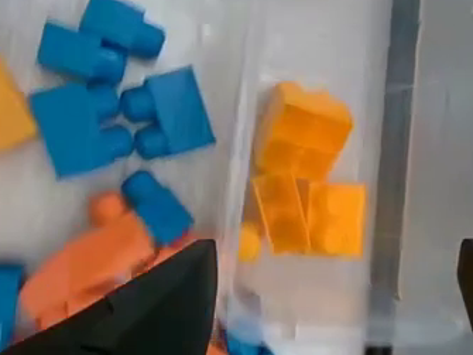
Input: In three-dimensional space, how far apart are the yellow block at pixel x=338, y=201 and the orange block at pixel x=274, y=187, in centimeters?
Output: 5.7 cm or so.
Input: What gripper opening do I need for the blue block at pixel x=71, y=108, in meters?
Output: 0.054 m, roughly.
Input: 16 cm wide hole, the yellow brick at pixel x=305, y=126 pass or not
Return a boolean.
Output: true
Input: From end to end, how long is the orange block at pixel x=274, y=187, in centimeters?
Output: around 6.6 cm
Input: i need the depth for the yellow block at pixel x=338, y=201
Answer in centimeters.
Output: About 38.8 cm.
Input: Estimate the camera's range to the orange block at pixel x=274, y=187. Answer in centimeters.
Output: The camera is 37.1 cm from the orange block at pixel x=274, y=187.
